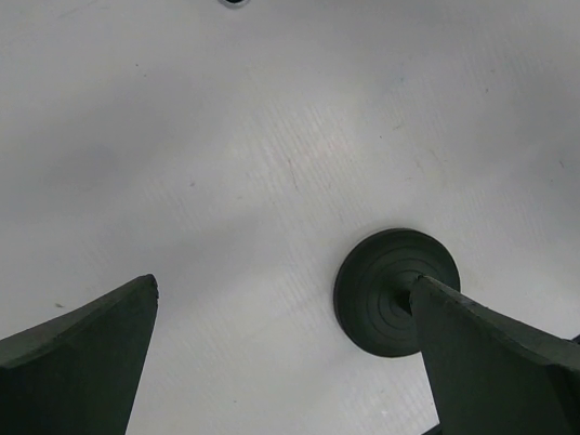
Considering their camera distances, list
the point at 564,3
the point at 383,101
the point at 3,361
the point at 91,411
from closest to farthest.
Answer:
the point at 3,361 < the point at 91,411 < the point at 383,101 < the point at 564,3

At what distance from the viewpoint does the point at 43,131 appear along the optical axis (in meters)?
0.29

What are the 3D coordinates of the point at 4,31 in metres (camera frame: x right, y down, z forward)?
(-0.188, -0.122, 0.281)

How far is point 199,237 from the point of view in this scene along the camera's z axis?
1.065 feet

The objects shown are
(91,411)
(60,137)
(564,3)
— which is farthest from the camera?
(564,3)

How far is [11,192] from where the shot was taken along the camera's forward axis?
29.3 cm

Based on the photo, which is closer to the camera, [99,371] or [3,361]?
[3,361]

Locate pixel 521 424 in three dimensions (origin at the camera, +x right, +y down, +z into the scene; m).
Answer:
(0.044, 0.039, 0.078)

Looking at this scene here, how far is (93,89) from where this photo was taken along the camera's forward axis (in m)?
0.30

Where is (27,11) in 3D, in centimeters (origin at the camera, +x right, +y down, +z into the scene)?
(-17.3, -13.6, 28.2)

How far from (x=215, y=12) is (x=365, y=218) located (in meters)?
0.19

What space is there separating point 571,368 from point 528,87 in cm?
36.5

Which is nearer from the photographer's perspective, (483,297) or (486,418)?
(486,418)

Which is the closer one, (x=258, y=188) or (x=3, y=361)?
(x=3, y=361)

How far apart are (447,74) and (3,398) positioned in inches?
14.28

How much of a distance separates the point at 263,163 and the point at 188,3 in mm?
123

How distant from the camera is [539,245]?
0.39m

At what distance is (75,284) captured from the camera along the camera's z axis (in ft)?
1.02

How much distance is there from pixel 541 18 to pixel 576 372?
389 millimetres

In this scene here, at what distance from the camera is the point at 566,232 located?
0.39m

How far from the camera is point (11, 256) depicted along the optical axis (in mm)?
298

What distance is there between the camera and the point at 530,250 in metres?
0.39

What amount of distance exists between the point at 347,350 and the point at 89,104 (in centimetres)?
27.9
